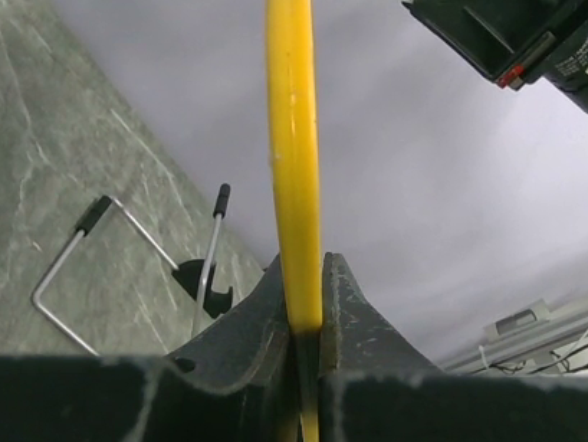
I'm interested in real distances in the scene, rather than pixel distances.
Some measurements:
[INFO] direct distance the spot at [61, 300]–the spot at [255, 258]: 0.393 meters
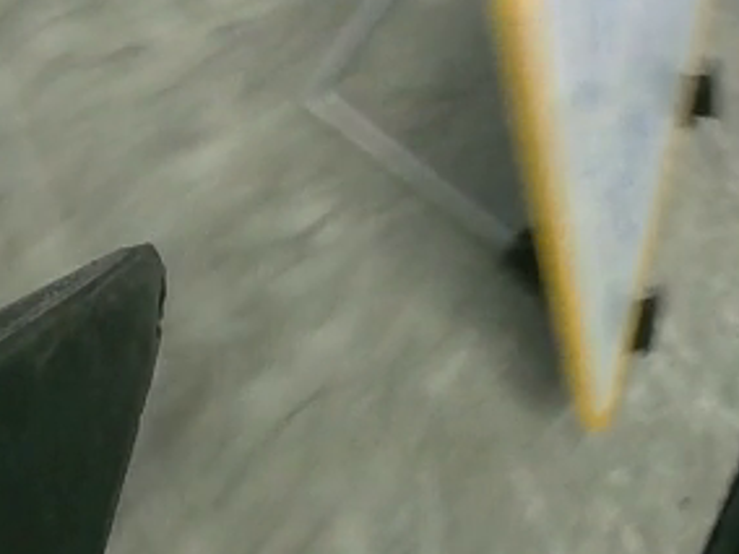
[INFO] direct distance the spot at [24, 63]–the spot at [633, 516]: 0.279 meters
